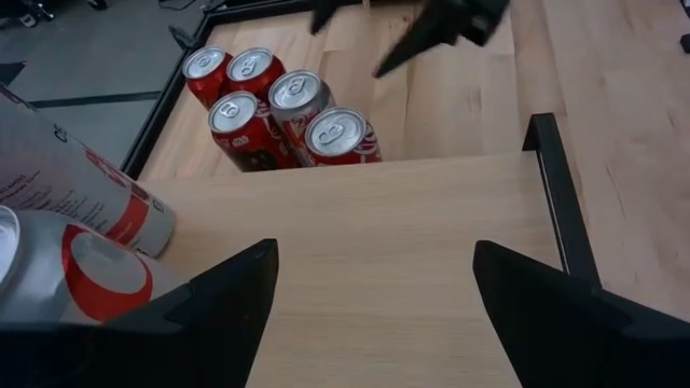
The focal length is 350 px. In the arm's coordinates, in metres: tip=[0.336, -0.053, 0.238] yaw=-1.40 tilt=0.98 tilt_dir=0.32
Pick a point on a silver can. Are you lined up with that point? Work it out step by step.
Silver can: at (78, 279)
Going straight down, the gripper lands at: (405, 333)
Error right in the image ≈ -0.109 m
Error up in the image ≈ -0.002 m
Image right, in the arm's axes = (cos(yaw), sin(yaw)) = (cos(-1.40), sin(-1.40)) = (0.170, -0.985)
Image up, in the arm's axes = (-sin(yaw), cos(yaw)) = (0.985, 0.170)
Move = error right × image right + error up × image up = -0.109 × (0.170, -0.985) + (-0.002) × (0.985, 0.170) = (-0.021, 0.107) m
Target = tip + move = (0.336, -0.053) + (-0.021, 0.107) = (0.315, 0.054) m
Length of the move = √((-0.021)² + 0.107²) = 0.109 m
Lined up (within 0.02 m)? 0.109 ≥ 0.02, so no
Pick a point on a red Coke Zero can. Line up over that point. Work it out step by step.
Red Coke Zero can: at (341, 136)
Going straight down, the gripper lands at: (405, 333)
Error right in the image ≈ -0.041 m
Error up in the image ≈ 0.167 m
Image right, in the arm's axes = (cos(yaw), sin(yaw)) = (cos(-1.40), sin(-1.40)) = (0.170, -0.985)
Image up, in the arm's axes = (-sin(yaw), cos(yaw)) = (0.985, 0.170)
Move = error right × image right + error up × image up = -0.041 × (0.170, -0.985) + 0.167 × (0.985, 0.170) = (0.158, 0.069) m
Target = tip + move = (0.336, -0.053) + (0.158, 0.069) = (0.494, 0.016) m
Length of the move = √(0.158² + 0.069²) = 0.172 m
Lined up before moving (within 0.02 m)? 0.172 ≥ 0.02, so no
